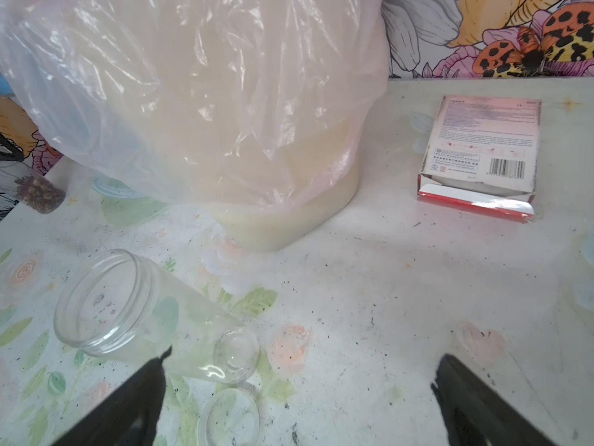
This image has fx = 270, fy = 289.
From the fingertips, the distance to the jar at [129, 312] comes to 10 cm.
